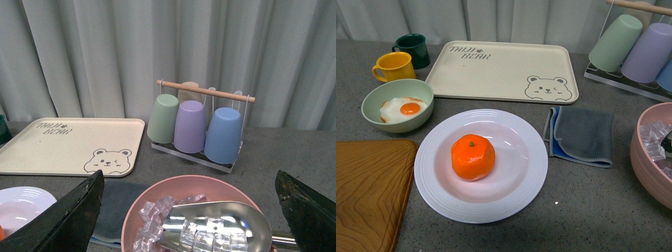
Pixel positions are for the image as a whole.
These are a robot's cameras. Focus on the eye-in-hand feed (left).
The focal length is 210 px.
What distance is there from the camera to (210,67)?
61.8 cm

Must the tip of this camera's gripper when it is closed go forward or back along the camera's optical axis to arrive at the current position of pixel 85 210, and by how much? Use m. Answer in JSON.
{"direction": "back", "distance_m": 0.019}

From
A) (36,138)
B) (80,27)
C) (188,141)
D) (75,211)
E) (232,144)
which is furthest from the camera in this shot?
(36,138)

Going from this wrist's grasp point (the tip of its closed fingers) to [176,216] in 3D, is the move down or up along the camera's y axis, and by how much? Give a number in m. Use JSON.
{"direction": "down", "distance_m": 0.110}

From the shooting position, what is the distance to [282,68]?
61.3cm

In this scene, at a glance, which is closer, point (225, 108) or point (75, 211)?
point (75, 211)

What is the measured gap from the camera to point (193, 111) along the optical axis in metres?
0.447

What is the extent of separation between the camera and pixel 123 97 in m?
0.689

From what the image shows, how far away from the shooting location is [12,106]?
718 millimetres

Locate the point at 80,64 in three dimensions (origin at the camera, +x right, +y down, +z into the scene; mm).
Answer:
(-264, -195, 629)

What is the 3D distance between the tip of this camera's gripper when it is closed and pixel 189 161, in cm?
45.4

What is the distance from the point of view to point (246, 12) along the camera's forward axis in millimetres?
543

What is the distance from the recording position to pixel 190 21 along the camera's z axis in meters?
0.565

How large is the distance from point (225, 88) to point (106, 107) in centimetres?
39.6

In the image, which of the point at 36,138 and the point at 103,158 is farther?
the point at 36,138

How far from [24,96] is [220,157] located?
649mm

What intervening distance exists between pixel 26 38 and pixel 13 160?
0.339 metres

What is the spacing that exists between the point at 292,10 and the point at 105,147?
0.622 meters

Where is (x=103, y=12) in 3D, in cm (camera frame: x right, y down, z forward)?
(-16.7, -29.8, 53.3)

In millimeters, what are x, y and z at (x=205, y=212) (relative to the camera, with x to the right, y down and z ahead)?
(55, 125, 313)

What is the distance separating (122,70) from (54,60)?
192 mm

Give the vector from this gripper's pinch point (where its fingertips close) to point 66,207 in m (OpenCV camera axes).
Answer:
(-0.044, 0.005, -0.028)

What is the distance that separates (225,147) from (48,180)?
0.420 metres

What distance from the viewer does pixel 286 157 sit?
0.559 metres

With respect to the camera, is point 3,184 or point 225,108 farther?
point 3,184

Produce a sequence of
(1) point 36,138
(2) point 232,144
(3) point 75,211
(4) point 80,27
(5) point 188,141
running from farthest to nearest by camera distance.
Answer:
1. (1) point 36,138
2. (4) point 80,27
3. (5) point 188,141
4. (2) point 232,144
5. (3) point 75,211

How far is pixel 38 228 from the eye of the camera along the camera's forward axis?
6.4 cm
